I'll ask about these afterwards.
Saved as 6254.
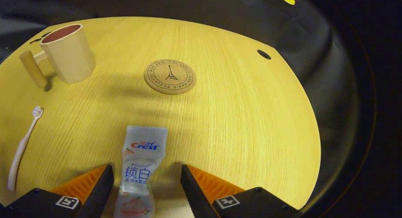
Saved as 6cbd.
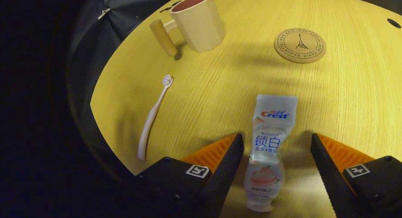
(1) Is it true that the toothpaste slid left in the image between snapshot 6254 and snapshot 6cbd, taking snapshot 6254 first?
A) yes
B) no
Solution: B
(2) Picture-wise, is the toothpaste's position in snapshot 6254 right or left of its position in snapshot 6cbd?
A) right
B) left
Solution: B
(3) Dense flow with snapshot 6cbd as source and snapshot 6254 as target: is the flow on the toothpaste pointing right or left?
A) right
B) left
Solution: B
